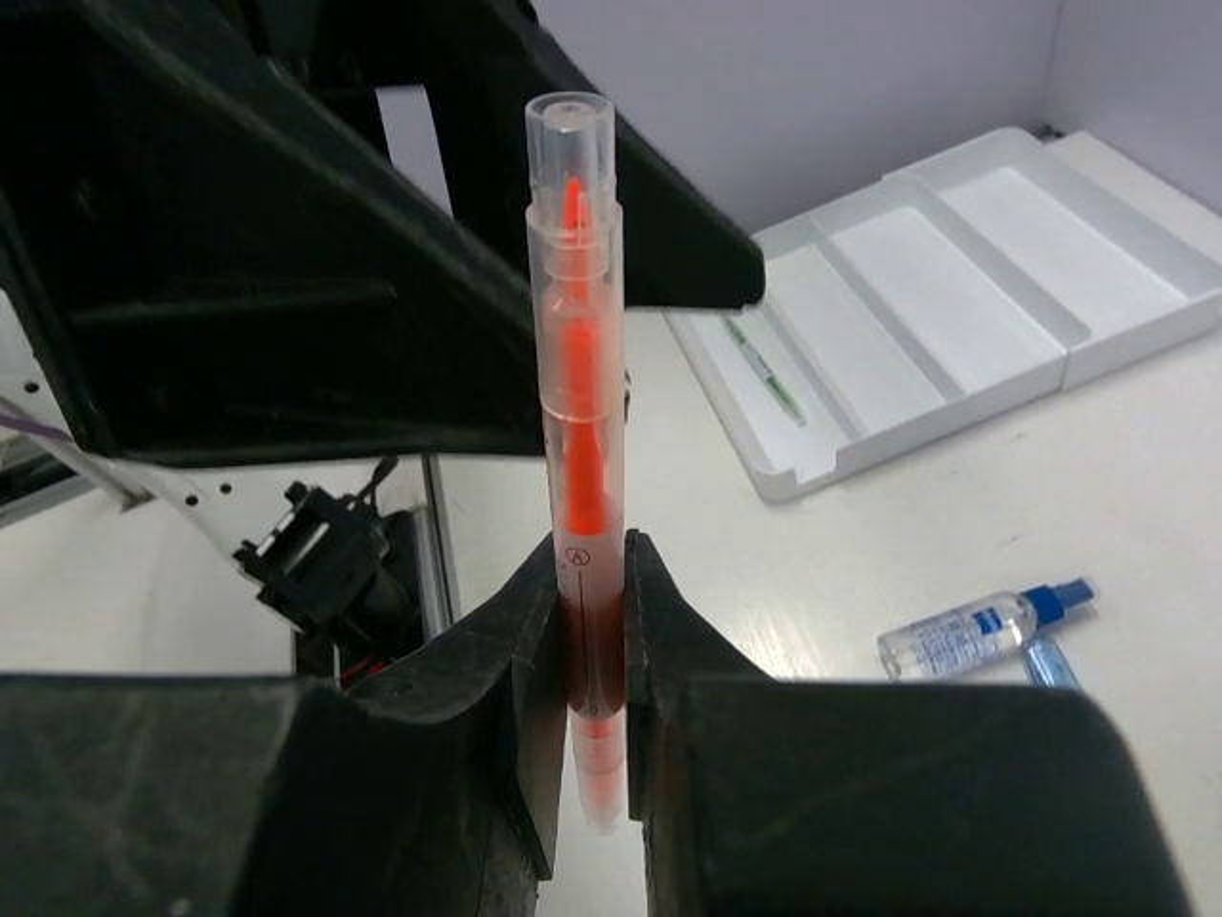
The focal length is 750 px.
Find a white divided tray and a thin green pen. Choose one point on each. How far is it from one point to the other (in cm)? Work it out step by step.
White divided tray: at (982, 281), depth ≈ 63.3 cm
Thin green pen: at (736, 333), depth ≈ 67.1 cm
Difference across the image ≈ 20.8 cm
Depth difference = 67.1 − 63.3 = 3.8 cm
Total distance = √(difference across the image² + depth difference²) = √(20.8² + 3.8²) = 21.1 cm
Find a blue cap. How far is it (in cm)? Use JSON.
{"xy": [1051, 600], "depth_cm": 43.9}
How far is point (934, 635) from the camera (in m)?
0.44
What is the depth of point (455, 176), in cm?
17.0
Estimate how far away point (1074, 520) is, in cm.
48.9
